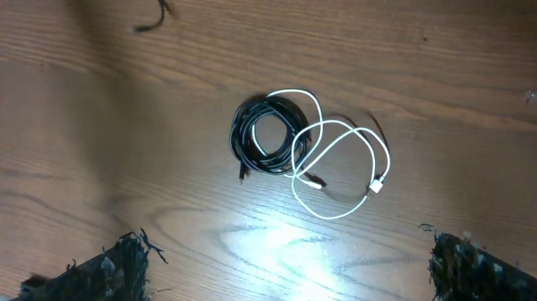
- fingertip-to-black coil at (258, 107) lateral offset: 3.4 centimeters to the left
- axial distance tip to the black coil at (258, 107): 31.3 centimeters
